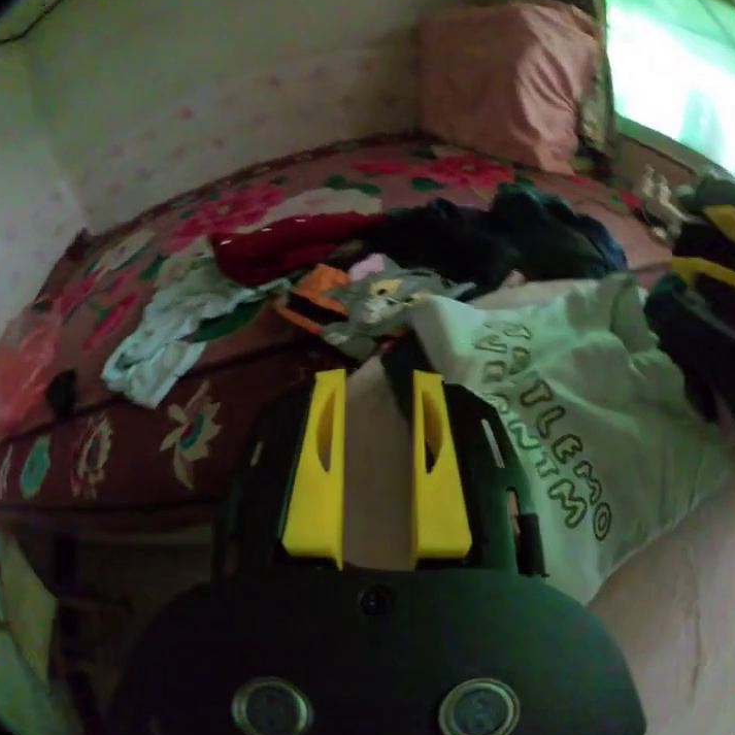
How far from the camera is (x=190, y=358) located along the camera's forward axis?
46.1 cm

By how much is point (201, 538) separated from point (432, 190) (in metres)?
1.018

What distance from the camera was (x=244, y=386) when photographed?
0.415m

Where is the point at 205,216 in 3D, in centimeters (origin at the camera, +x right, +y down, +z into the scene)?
(-67.1, -62.1, 100.4)

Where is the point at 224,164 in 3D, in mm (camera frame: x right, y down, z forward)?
(-863, -1209, 1368)

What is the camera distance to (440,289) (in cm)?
39.7

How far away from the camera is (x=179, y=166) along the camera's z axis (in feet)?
4.263

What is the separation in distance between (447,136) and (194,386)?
5.245 feet

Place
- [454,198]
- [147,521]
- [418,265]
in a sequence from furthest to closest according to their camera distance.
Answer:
[454,198]
[418,265]
[147,521]

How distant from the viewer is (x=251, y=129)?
1268 millimetres

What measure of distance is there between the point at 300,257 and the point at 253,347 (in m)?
0.212

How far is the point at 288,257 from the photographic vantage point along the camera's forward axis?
21.21 inches

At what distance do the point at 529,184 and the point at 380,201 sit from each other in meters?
0.543

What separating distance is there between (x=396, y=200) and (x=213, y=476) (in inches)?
32.35

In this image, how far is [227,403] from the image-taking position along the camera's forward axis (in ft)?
1.314

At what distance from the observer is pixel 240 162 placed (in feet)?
4.548

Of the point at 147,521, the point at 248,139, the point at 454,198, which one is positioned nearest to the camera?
the point at 147,521

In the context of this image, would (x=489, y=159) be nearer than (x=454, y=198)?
No

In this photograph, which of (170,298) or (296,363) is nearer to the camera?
(296,363)

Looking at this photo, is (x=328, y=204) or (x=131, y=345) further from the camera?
(x=328, y=204)

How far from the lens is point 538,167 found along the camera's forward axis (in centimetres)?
85.4

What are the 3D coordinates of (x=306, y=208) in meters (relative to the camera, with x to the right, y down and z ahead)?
(-0.194, -0.498, 0.827)

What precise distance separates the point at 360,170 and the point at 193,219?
73.6 centimetres
